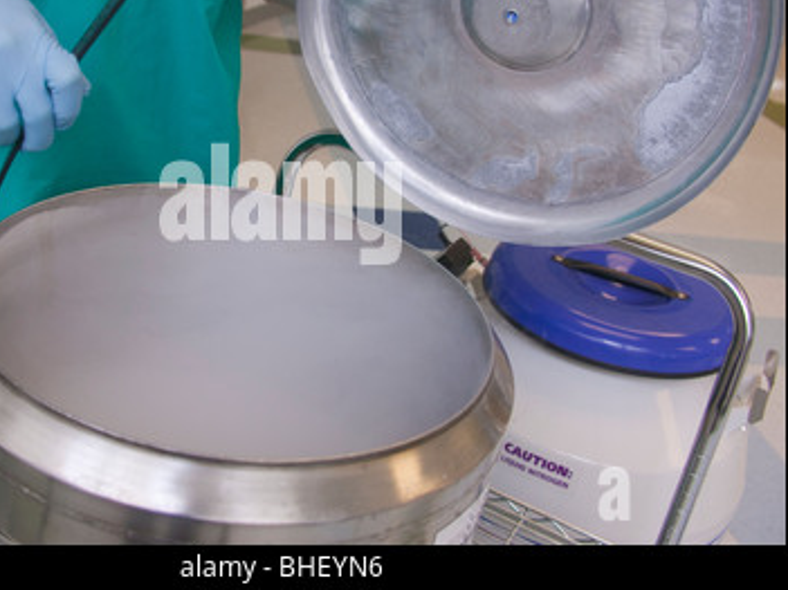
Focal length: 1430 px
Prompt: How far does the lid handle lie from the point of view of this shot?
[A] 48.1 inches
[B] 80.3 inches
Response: [A] 48.1 inches

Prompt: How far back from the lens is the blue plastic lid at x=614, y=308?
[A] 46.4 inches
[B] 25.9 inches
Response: [A] 46.4 inches

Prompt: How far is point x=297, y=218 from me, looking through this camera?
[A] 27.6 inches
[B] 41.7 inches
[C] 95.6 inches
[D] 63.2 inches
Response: [B] 41.7 inches

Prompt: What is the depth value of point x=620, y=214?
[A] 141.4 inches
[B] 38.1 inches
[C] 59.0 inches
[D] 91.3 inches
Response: [B] 38.1 inches

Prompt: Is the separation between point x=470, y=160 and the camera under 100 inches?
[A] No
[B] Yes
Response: [B] Yes

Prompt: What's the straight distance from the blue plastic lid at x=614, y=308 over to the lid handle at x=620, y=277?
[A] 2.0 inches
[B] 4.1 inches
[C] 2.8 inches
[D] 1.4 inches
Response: [A] 2.0 inches

